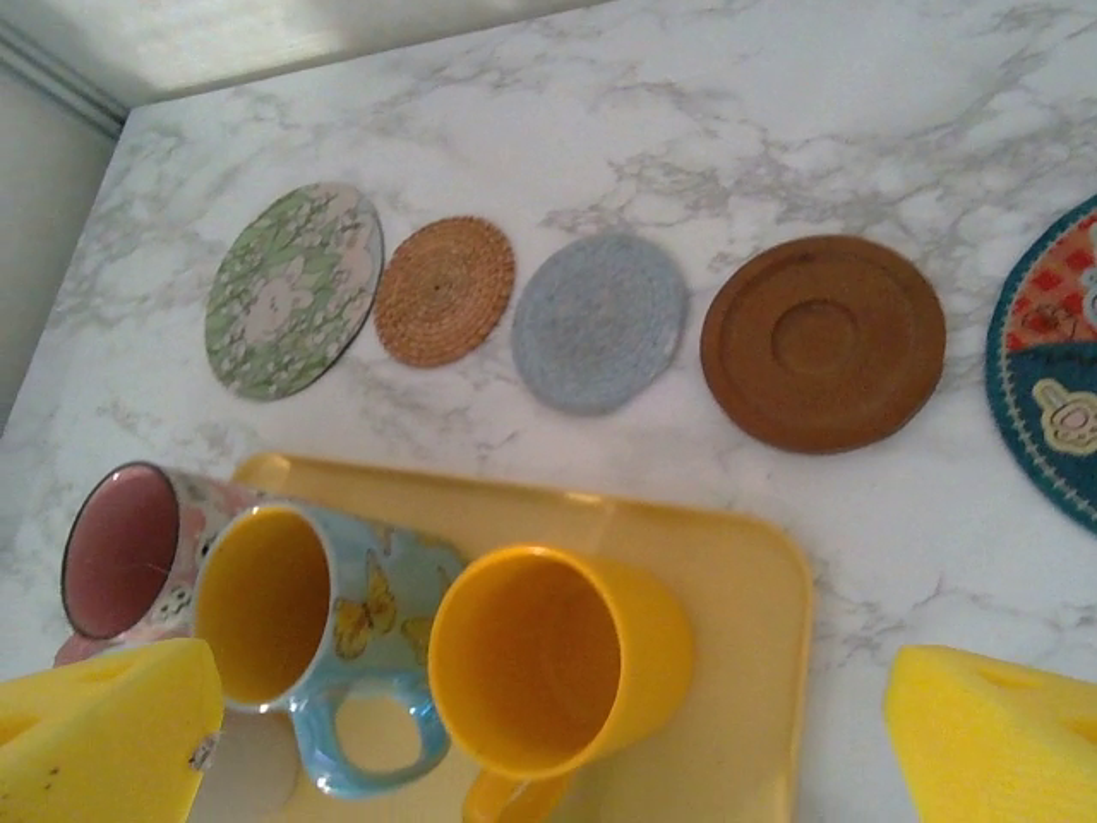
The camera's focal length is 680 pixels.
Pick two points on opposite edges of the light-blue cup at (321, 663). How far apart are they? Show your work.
Actual size ≈ 10.5 cm
Endpoints: (312, 778), (335, 513)
Size in the image = √((335 - 312)² + (778 - 513)²) = 266 px
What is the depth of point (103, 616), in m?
0.33
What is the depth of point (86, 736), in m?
0.07
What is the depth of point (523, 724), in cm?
27.9
